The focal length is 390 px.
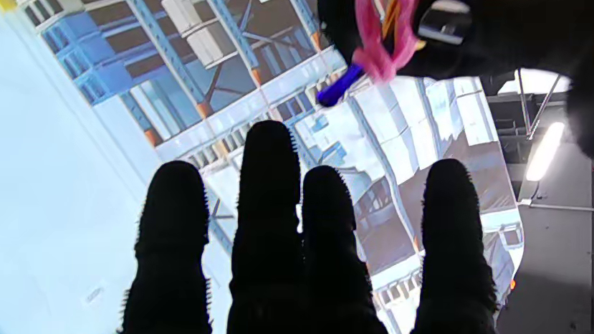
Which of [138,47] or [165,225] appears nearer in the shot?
[165,225]

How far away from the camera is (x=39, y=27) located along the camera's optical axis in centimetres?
39.6

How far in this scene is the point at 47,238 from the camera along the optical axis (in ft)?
1.304

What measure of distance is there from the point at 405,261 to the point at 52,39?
0.650m

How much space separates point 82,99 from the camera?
16.37 inches

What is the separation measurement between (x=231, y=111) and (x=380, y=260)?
379 millimetres

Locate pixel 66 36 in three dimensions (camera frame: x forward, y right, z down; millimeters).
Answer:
(410, -229, -131)

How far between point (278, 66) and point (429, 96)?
439 mm

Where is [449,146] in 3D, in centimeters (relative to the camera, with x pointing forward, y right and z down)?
(92.3, 37.5, -5.0)

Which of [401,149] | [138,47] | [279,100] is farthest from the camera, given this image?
[401,149]

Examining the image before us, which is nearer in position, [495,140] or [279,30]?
[279,30]

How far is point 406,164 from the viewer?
0.779 m

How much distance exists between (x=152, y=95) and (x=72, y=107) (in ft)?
0.262

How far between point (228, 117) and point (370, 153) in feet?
0.953

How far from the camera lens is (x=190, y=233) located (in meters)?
0.112

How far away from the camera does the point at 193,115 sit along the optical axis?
19.33 inches

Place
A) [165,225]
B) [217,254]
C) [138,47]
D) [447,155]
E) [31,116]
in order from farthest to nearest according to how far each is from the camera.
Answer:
[447,155]
[217,254]
[138,47]
[31,116]
[165,225]

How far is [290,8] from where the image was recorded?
609 mm

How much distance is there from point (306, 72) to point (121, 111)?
288 millimetres

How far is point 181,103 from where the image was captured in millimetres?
482

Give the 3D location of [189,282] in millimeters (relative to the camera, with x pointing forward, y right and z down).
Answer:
(104, -27, 29)

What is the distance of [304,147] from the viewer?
1.985ft

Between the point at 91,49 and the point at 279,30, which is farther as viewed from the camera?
the point at 279,30
